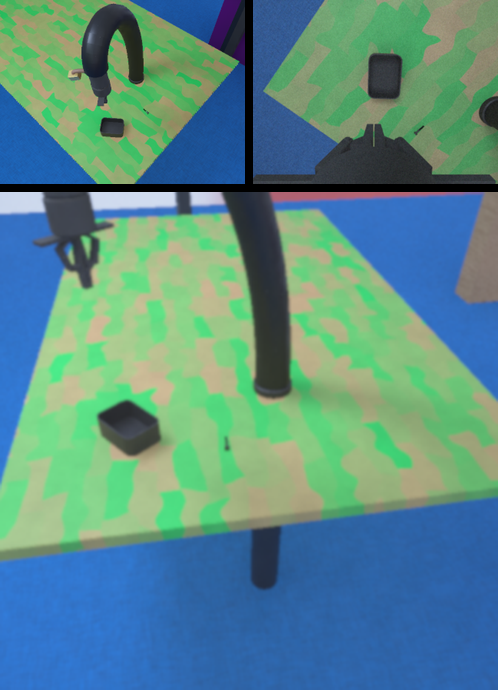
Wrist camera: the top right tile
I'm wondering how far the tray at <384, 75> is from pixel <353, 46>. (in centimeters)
11.5 centimeters
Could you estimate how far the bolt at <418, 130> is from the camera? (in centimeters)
52.1 centimeters
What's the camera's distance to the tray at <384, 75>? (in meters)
0.483 meters
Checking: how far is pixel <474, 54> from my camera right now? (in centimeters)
47.2 centimeters
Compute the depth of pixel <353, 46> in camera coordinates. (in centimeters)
46.6 centimeters
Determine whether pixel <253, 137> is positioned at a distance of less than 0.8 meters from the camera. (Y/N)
N
